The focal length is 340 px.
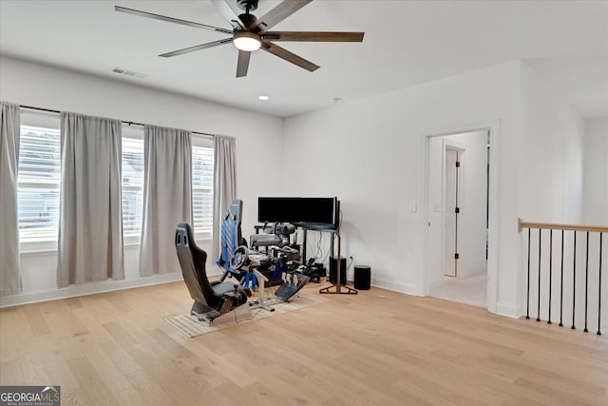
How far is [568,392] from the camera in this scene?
2.30 meters

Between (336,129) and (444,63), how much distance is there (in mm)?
2170

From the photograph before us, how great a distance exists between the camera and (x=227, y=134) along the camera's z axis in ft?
19.3

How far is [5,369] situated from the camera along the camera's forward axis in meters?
2.50

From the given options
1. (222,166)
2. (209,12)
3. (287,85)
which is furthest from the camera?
(222,166)

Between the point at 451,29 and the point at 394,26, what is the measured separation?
53cm

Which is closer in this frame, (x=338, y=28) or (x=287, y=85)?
(x=338, y=28)

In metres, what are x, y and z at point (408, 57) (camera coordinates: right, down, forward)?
(1.17, -1.62, 3.73)

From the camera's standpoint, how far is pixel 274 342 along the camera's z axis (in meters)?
3.06

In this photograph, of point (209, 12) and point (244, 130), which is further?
point (244, 130)

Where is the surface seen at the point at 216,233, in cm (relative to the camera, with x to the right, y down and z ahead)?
(-148, 51, 565)

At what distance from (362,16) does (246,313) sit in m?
3.12

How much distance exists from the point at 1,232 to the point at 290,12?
4.06m

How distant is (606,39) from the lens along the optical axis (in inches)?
127

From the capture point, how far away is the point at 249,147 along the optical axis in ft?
20.4

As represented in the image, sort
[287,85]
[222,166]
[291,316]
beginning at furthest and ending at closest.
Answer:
[222,166] > [287,85] > [291,316]

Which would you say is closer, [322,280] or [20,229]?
[20,229]

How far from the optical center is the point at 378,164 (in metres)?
5.10

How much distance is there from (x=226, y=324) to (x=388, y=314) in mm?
1810

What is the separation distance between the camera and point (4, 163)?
152 inches

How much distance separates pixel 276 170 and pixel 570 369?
17.1 ft

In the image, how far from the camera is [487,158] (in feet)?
21.1

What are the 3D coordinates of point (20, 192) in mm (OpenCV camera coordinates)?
(-3420, -126, 4047)
